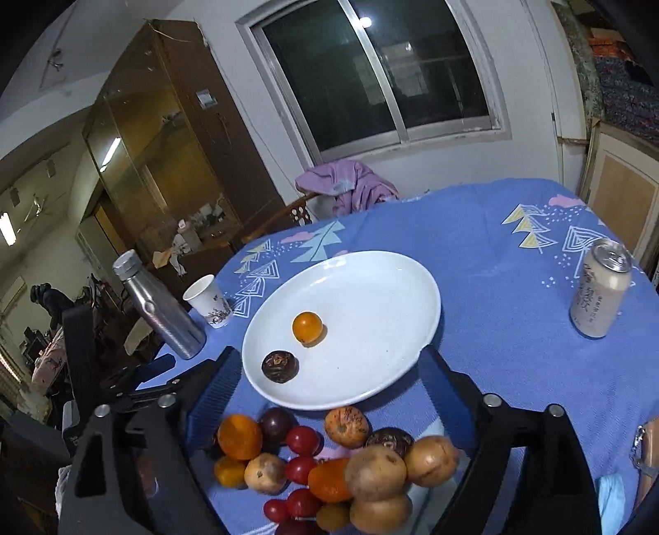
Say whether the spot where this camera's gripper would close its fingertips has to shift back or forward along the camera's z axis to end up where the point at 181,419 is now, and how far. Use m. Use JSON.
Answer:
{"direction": "back", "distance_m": 0.061}

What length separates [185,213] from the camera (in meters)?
1.472

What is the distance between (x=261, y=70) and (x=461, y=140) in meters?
1.145

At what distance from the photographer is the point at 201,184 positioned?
1.244 metres

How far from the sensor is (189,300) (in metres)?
0.397

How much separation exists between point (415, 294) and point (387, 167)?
111.8 cm

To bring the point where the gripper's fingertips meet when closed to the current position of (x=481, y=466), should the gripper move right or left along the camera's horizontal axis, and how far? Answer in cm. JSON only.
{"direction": "right", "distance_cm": 3.9}

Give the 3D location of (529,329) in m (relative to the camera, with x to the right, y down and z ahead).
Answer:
(0.215, 0.053, 0.210)

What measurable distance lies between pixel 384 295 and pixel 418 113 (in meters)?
1.237

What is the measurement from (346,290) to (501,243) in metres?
0.255

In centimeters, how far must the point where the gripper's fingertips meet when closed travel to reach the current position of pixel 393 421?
13.5

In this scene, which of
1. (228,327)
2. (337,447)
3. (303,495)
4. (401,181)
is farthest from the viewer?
(401,181)

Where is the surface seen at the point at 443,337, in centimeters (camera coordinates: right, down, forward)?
(12.4, 6.2, 25.6)

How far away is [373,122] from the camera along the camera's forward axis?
1.207 meters

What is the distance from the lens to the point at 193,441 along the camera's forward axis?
0.065 meters

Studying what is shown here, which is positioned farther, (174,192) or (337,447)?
(174,192)

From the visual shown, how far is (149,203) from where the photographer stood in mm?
1355

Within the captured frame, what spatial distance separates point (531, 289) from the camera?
0.797 ft

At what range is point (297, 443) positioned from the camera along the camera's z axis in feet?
0.637

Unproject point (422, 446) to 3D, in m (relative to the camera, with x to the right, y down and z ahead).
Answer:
(0.067, 0.122, 0.149)

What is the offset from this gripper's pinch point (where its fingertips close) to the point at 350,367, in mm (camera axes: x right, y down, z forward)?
(20, 59, 137)

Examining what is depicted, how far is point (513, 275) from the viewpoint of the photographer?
0.889 feet

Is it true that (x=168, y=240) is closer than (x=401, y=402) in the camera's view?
No

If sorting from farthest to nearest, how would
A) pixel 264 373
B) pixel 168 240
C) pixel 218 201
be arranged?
pixel 168 240
pixel 218 201
pixel 264 373

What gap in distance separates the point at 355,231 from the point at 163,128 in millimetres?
1260

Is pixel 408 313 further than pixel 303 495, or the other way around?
pixel 408 313

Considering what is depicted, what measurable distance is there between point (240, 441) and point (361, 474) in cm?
11.8
